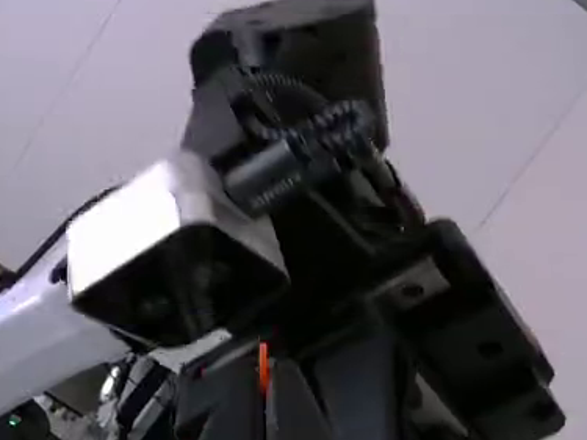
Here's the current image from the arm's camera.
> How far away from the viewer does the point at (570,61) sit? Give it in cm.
86
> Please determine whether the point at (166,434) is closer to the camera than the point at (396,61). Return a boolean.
false
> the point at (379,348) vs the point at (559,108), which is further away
point at (559,108)
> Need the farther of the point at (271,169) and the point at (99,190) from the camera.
point at (99,190)
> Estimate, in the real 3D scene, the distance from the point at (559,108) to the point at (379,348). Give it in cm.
83
